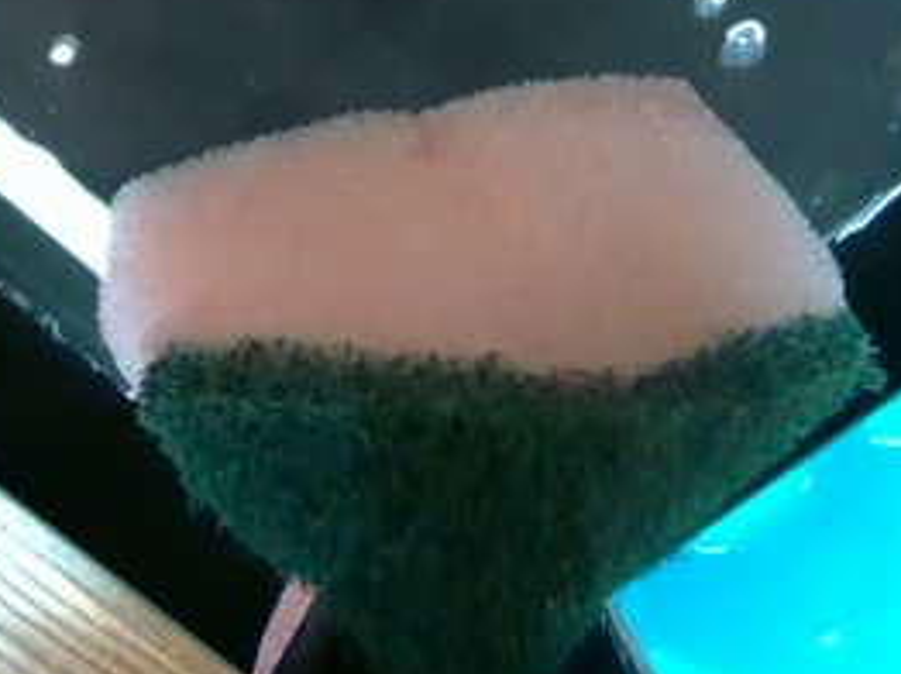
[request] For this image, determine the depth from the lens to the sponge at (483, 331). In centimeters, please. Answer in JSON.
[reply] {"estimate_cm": 6.9}
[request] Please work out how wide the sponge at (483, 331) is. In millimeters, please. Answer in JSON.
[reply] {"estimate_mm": 47}
